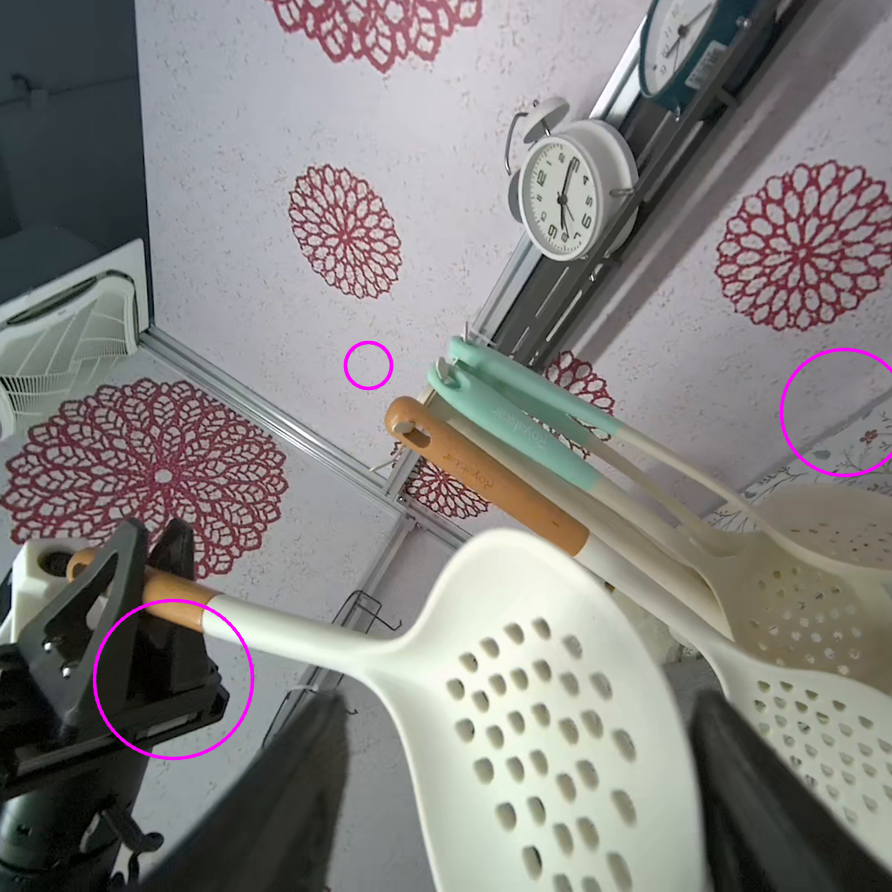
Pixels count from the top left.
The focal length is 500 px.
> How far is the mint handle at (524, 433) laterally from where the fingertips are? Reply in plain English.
Should be 0.2 cm to the right.
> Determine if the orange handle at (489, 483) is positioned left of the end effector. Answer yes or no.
Yes
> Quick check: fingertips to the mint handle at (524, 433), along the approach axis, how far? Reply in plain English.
19.1 cm along the approach axis.
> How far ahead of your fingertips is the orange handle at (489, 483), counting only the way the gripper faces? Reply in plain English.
Still 16.5 cm.
